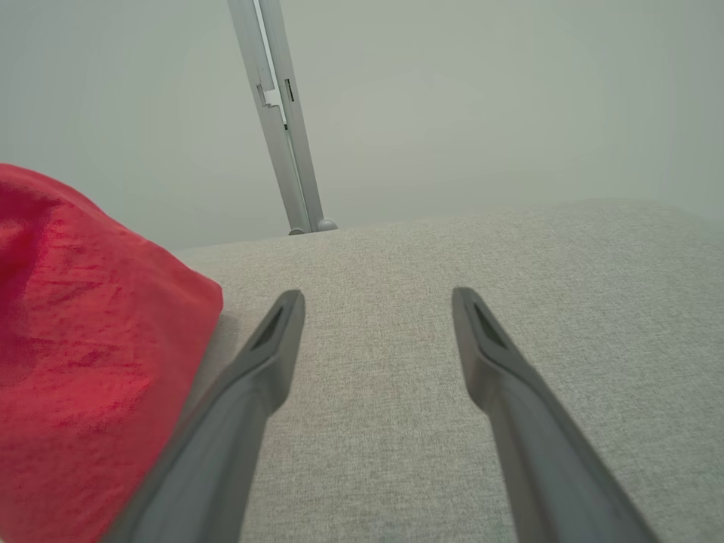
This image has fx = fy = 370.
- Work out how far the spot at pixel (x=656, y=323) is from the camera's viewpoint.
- 24.3 centimeters.
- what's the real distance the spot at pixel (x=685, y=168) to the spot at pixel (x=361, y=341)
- 78.1 centimeters.
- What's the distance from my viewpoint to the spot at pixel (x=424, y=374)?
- 23.0 centimeters.
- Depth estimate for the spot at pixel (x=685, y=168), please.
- 68.0 centimeters.
